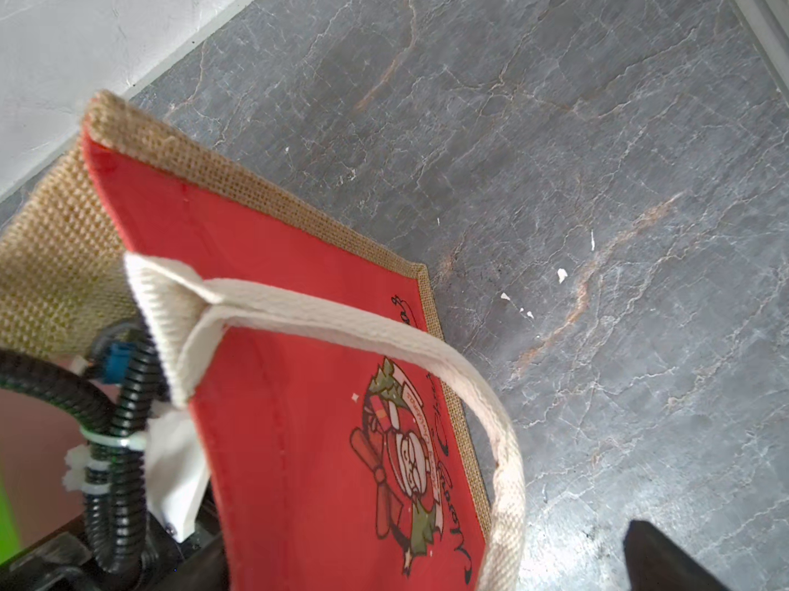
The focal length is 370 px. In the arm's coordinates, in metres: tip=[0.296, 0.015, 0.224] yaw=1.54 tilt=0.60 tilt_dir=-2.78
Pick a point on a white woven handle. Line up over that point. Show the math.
White woven handle: pixel (190, 307)
Spot straight below the gripper: (518, 414)
Offset right in the image ≈ -0.055 m
Offset up in the image ≈ 0.052 m
Image right, in the arm's axes = (cos(yaw), sin(yaw)) = (cos(1.54), sin(1.54)) = (0.031, 1.000)
Image up, in the arm's axes = (-sin(yaw), cos(yaw)) = (-1.000, 0.031)
Move = offset right × image right + offset up × image up = -0.055 × (0.031, 1.000) + 0.052 × (-1.000, 0.031) = (-0.054, -0.053) m
Target = tip + move = (0.296, 0.015) + (-0.054, -0.053) = (0.242, -0.038) m
Length of the move = √((-0.054)² + (-0.053)²) = 0.076 m
Lined up to begin with (within 0.02 m)? 0.076 ≥ 0.02, so no
